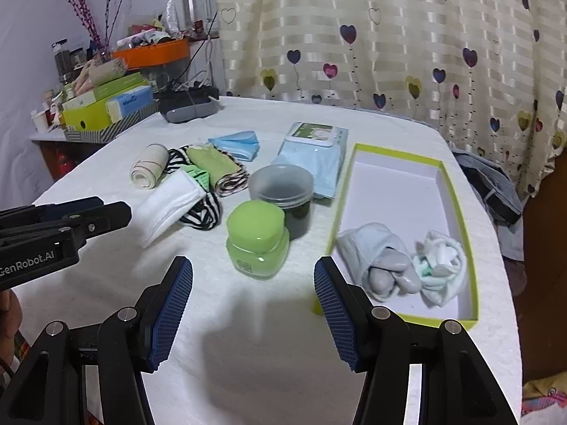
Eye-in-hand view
If the robot turns its camera a little to the right, does the white cloth near x=180, y=192 move toward the middle of the view? no
Is the pixel column number of the green-rimmed box near x=399, y=190 lower than that of the image's centre column? no
